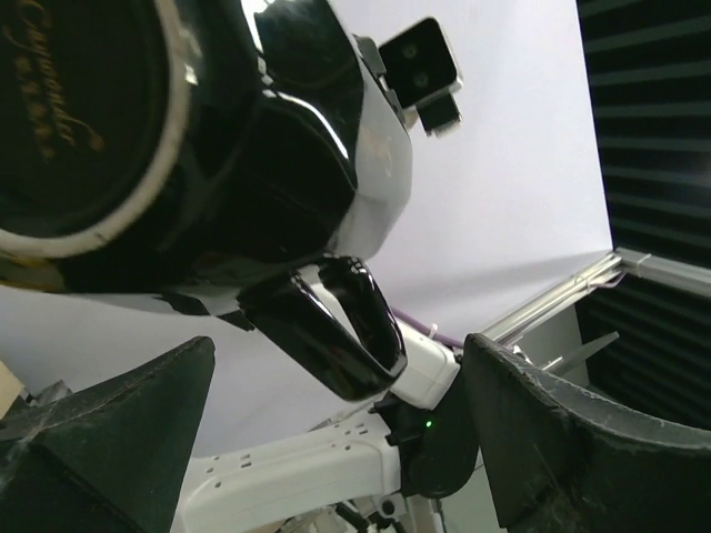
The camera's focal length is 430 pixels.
The Euclidean distance from the gripper fingertips to the black handle is 6 cm.
